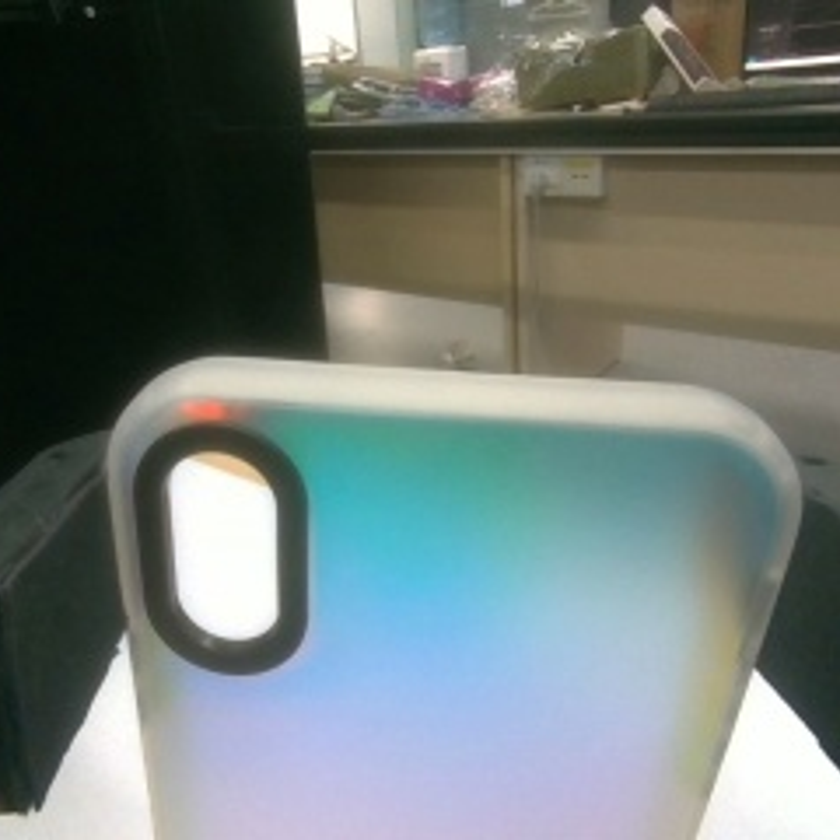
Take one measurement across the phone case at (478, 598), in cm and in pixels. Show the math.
Physical size ≈ 6.1 cm
Opposite edges: (124, 598), (775, 598)
Size in the image = 775 − 124 = 651 px
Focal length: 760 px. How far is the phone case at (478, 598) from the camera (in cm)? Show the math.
Distance from the camera = focal length × physical size / size in the image = 760 × 6.1 / 651 = 7.1 cm
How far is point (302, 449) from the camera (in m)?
0.07
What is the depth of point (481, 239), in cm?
175.0
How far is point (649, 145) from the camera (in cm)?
96.7
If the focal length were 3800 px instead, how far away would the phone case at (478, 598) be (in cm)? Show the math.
Distance from the camera = focal length × physical size / size in the image = 3800 × 6.1 / 651 = 35.6 cm
